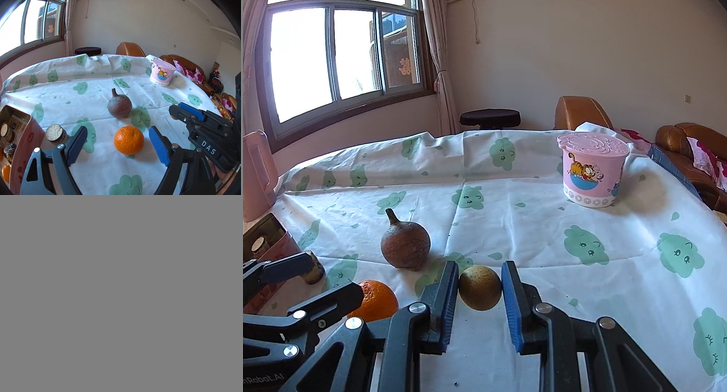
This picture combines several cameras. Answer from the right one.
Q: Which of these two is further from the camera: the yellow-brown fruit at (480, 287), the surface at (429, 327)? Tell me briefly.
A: The yellow-brown fruit at (480, 287), it's more distant.
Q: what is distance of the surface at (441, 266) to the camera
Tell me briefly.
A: Around 191 mm.
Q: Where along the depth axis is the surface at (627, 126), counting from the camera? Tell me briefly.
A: That's 1896 mm.
